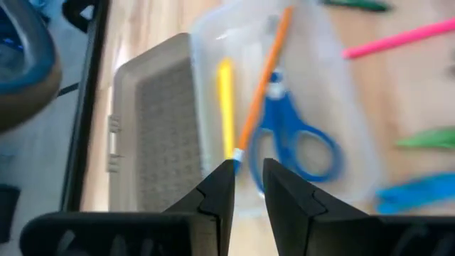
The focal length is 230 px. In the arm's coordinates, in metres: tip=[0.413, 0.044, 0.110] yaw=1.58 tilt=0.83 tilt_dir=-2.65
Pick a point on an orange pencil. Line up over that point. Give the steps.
Orange pencil: at (261, 84)
Where the gripper would land: (298, 192)
Error right in the image ~ -0.019 m
Error up in the image ~ 0.102 m
Image right, in the arm's axes = (cos(yaw), sin(yaw)) = (cos(1.58), sin(1.58)) = (-0.009, 1.000)
Image up, in the arm's axes = (-sin(yaw), cos(yaw)) = (-1.000, -0.009)
Move = error right * image right + error up * image up = -0.019 * (-0.009, 1.000) + 0.102 * (-1.000, -0.009) = (-0.102, -0.020) m
Target = tip + move = (0.413, 0.044) + (-0.102, -0.020) = (0.311, 0.024) m
Distance to move = sqrt((-0.102)**2 + (-0.020)**2) = 0.104 m
Lined up to begin with (within 0.02 m)? 0.104 >= 0.02, so no
